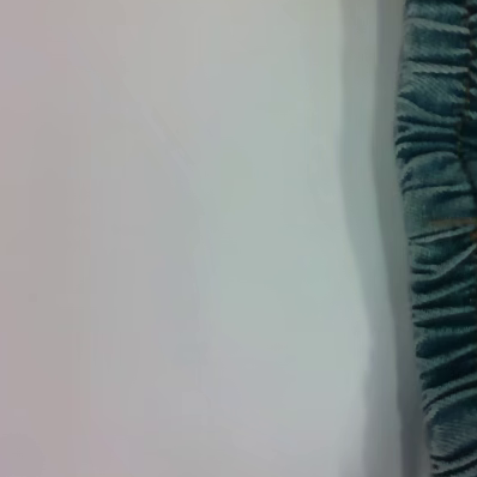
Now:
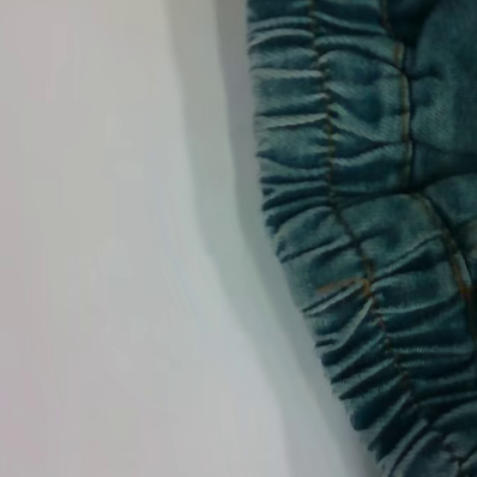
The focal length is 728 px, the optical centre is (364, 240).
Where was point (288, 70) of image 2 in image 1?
[440, 22]
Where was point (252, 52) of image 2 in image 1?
[410, 2]
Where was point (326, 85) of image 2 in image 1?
[472, 42]
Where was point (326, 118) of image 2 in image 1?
[467, 72]
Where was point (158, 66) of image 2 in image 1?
[327, 4]
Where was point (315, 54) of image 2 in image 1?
[466, 12]
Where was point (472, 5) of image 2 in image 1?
out of view
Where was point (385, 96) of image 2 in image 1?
out of view
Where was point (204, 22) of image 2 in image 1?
out of view
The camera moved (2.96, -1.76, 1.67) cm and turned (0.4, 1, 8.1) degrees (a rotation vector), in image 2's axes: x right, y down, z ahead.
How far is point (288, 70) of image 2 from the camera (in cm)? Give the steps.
Match in image 1: (440, 22)
Lens distortion: small
Without the rotation = (440, 22) rotated by (-0.4, -1, -8.1) degrees = (396, 20)
Shift in x = 396 - 288 = 108 px
Pixels from centre = 396 - 364 = 32 px
Depth = (focal length * move right - pixels from centre * move ahead) / shift = (728 * 2.96 - 32 * 1.67) / 108 = (2154.88 - 53.44) / 108 = 2101.44 / 108 = 19.5 cm
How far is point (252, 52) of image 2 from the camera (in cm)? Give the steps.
Match in image 1: (410, 2)
Lens distortion: small
Without the rotation = (410, 2) rotated by (-0.4, -1, -8.1) degrees = (364, 5)
Shift in x = 364 - 252 = 112 px
Pixels from centre = 364 - 364 = 0 px
Depth = (focal length * move right - pixels from centre * move ahead) / shift = (728 * 2.96 - 0 * 1.67) / 112 = (2154.88 - 0) / 112 = 2154.88 / 112 = 19.2 cm
